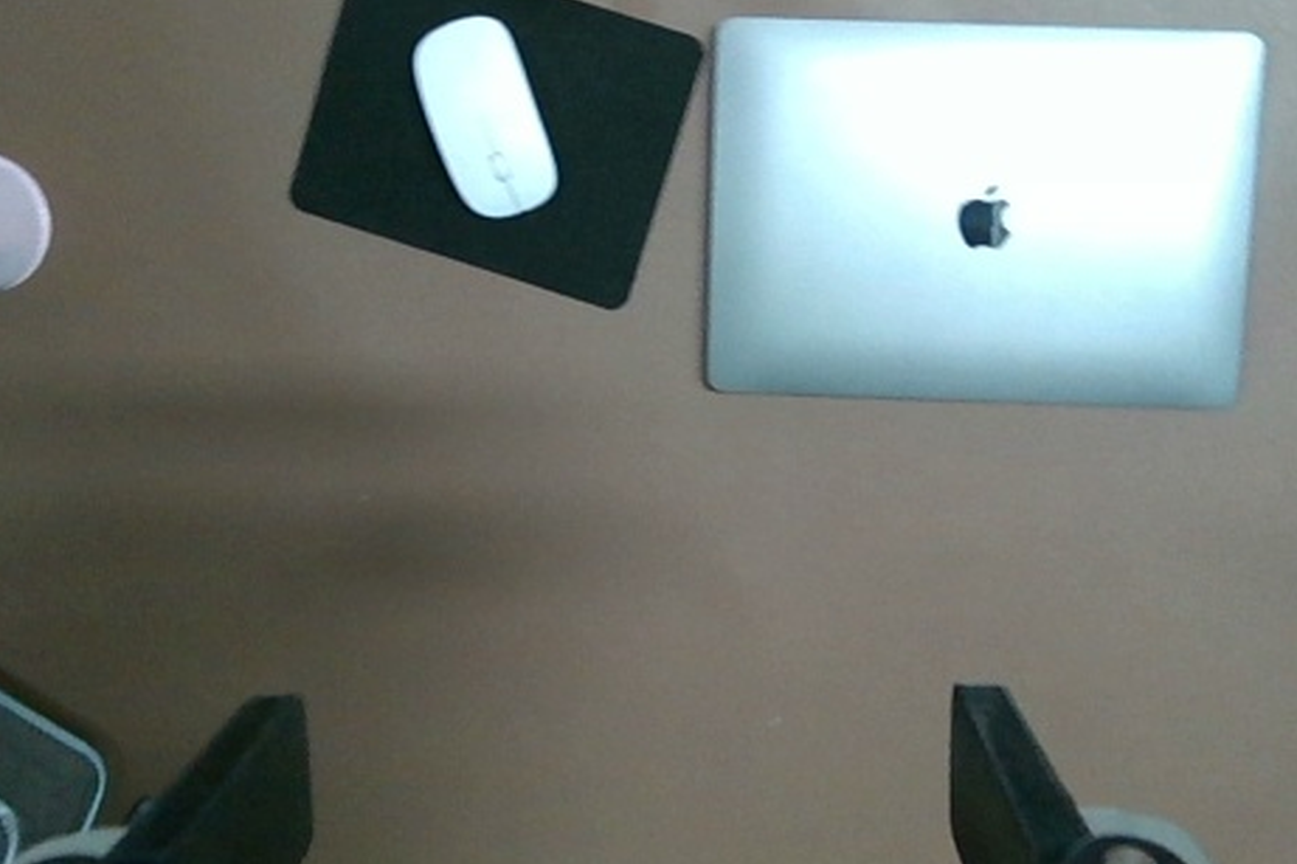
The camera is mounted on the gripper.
I'm curious how wide the silver-grey laptop is. I need it in m. Number only.
=> 0.209
What's the overall length of the silver-grey laptop, in m? Number only.
=> 0.302
